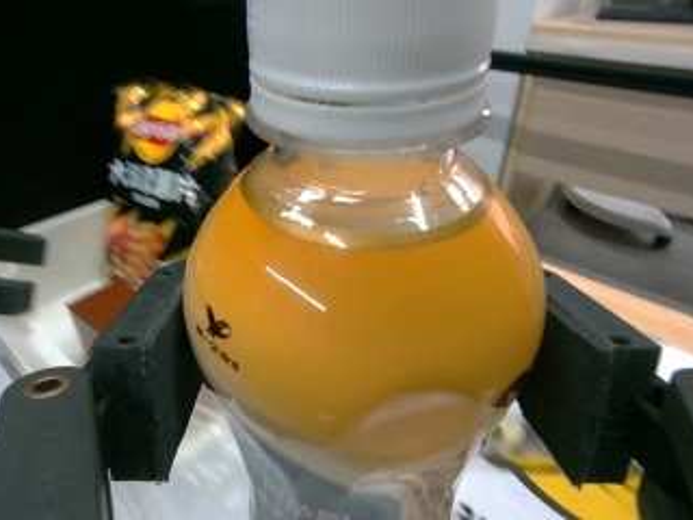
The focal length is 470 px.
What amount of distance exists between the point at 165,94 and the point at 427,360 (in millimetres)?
422

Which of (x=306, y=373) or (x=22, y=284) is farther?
(x=22, y=284)

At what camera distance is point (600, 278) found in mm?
1599

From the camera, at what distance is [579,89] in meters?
1.33

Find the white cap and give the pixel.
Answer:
(371, 66)

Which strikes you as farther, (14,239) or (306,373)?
(14,239)

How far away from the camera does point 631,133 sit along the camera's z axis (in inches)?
51.33

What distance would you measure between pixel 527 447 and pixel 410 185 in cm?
18.8

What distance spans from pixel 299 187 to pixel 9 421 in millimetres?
48

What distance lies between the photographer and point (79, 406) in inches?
2.29

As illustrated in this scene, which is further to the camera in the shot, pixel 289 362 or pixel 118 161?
pixel 118 161

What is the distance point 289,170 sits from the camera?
0.07 m

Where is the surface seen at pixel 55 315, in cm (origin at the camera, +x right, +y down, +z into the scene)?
(-27.3, 5.2, 41.9)

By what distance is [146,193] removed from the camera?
0.39 meters

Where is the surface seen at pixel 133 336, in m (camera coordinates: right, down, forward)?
(-0.032, 0.012, 0.069)

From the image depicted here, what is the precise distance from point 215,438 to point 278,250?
29.3 cm

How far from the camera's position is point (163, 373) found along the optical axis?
0.238 feet

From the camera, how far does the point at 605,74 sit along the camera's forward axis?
1.01 meters
